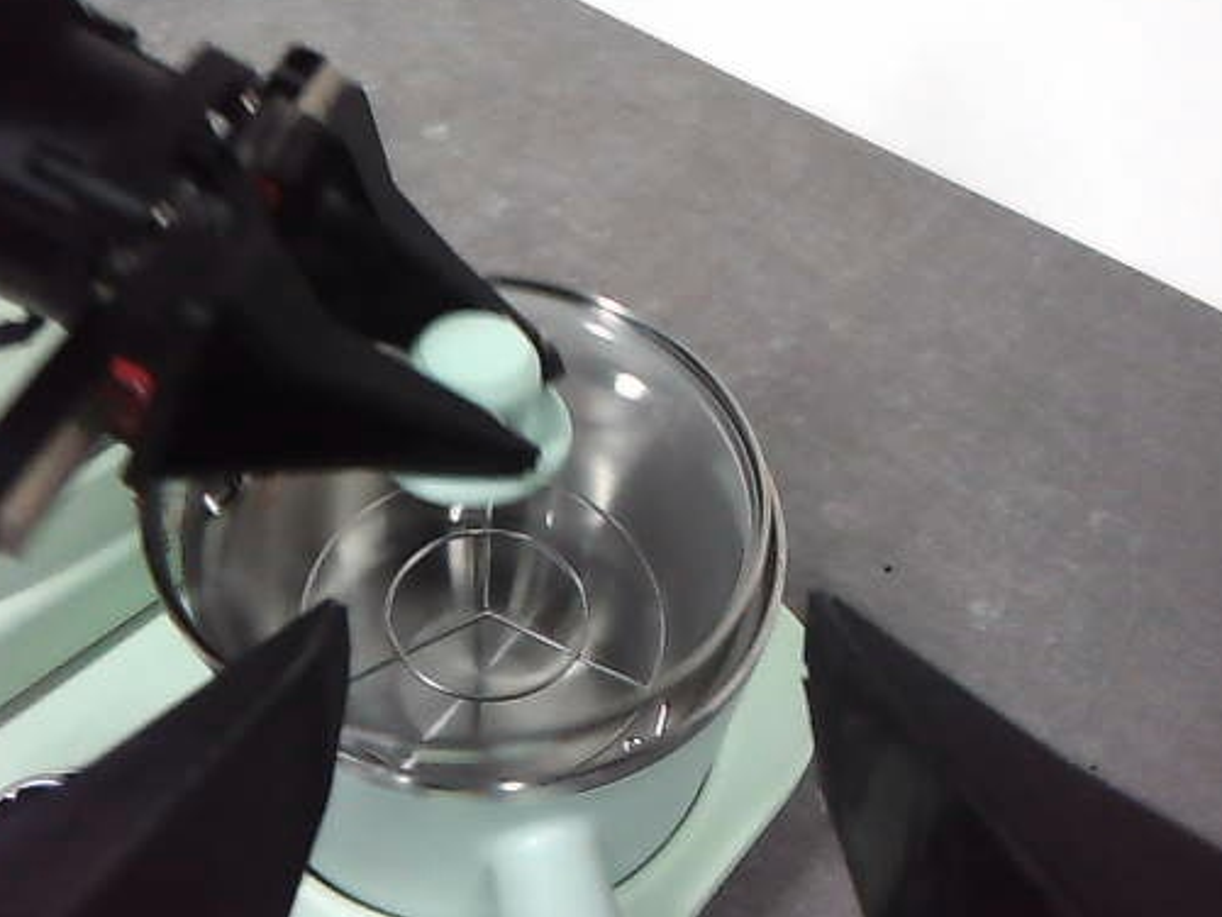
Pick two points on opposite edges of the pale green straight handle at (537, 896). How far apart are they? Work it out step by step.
True size ~ 2.6 cm
Edge pixels: (498, 902), (610, 886)
Size in pixels = sqrt((610 - 498)**2 + (902 - 886)**2) = 113 px
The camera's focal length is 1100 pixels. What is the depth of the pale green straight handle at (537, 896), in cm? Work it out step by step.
Distance from the camera = focal length * true size / size in pixels = 1100 * 2.6 / 113 = 25.3 cm
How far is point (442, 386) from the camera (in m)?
0.235
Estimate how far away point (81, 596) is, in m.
0.329
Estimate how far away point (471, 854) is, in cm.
26.3
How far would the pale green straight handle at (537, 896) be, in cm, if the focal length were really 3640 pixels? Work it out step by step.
Distance from the camera = focal length * true size / size in pixels = 3640 * 2.6 / 113 = 83.8 cm
